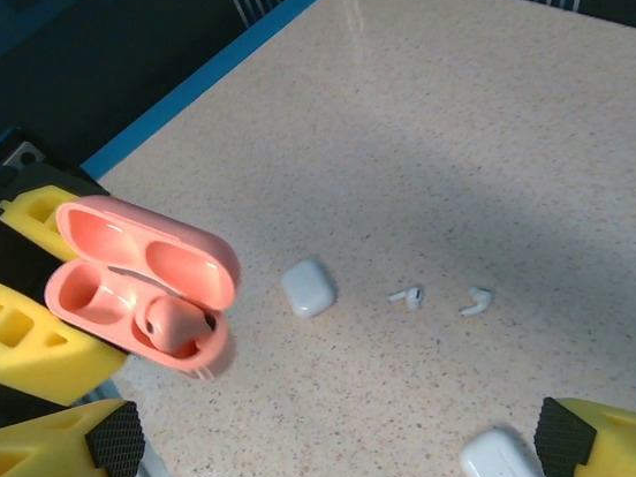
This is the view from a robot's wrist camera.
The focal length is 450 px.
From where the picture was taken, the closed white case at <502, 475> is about 312 mm away.
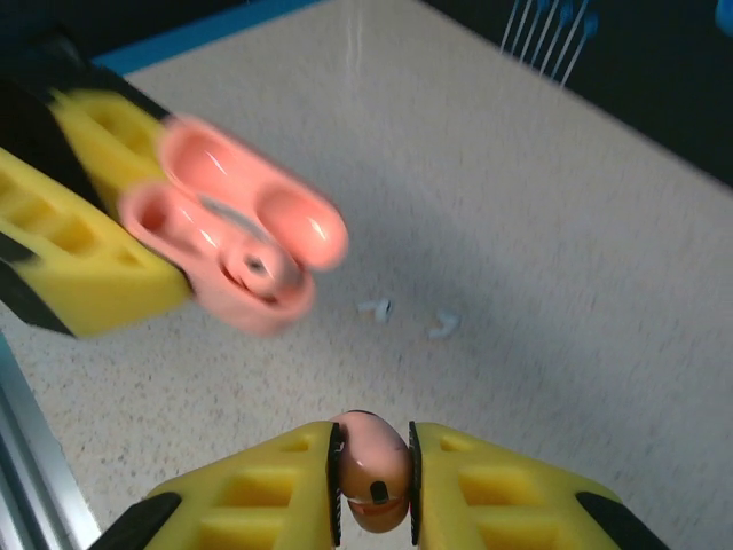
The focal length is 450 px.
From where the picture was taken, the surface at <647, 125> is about 561 mm away.
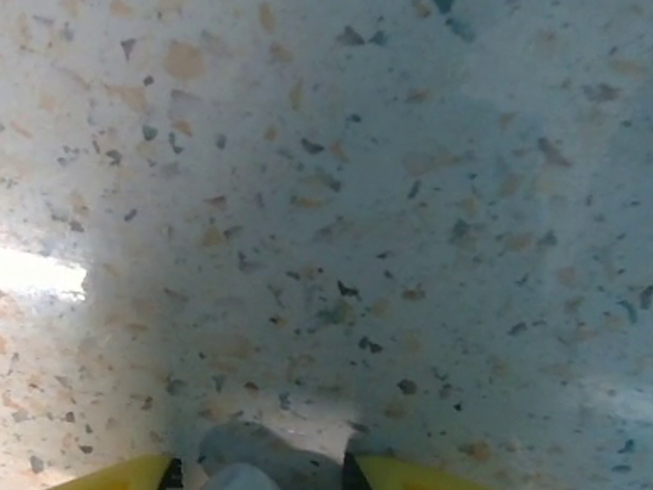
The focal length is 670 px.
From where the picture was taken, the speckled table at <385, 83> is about 70 mm away.
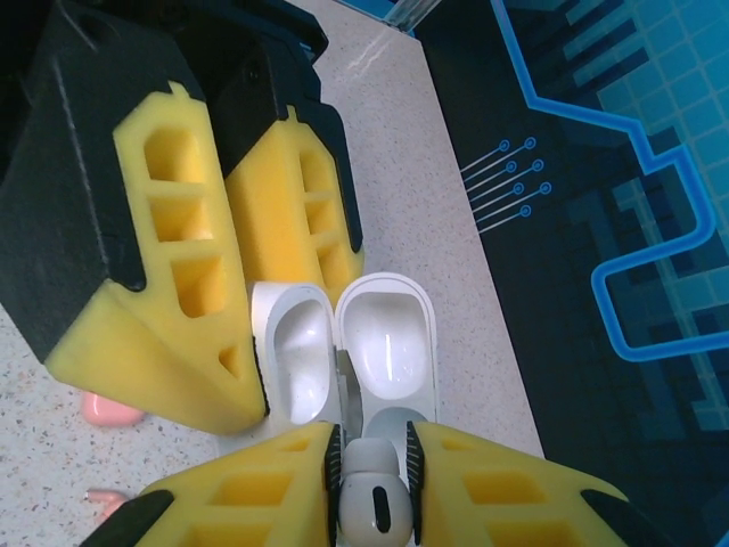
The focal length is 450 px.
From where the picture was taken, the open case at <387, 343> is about 98 mm away.
